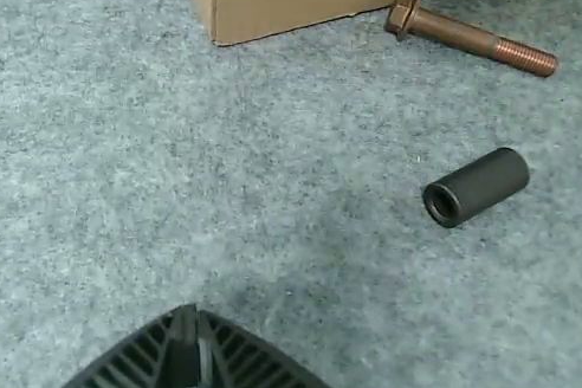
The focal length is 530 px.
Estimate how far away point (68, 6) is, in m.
0.241
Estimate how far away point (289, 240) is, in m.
0.194
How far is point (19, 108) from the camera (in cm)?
21.4
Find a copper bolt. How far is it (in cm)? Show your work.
Position in the image: (406, 17)
Edges: (390, 11), (546, 52)
Size in pixels = sqrt((546 - 390)^2 + (52 - 11)^2) = 161 px
True size: about 6.9 cm
Distance from the camera = focal length * true size / size in pixels = 530 * 6.9 / 161 = 22.7 cm
